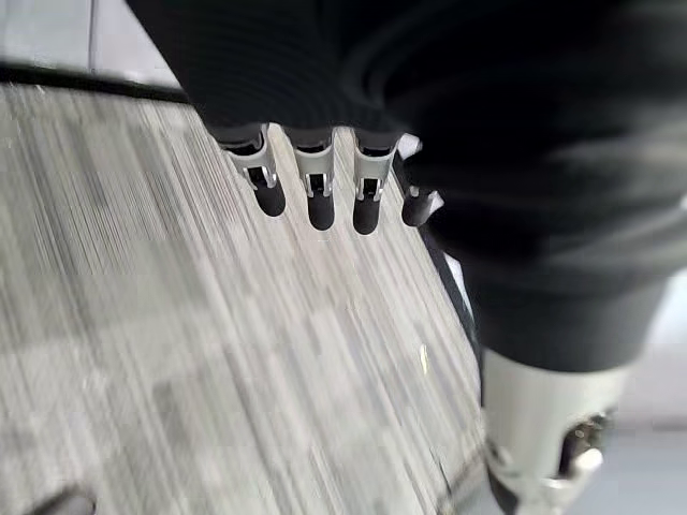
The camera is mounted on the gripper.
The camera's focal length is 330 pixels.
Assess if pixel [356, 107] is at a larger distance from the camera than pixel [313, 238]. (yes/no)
no
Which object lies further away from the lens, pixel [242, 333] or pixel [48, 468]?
pixel [242, 333]
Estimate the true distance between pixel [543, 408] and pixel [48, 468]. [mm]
643
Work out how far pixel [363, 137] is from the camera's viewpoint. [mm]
119
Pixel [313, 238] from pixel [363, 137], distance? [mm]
793
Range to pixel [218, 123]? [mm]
88
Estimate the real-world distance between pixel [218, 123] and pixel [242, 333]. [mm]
655
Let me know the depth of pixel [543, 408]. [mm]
85
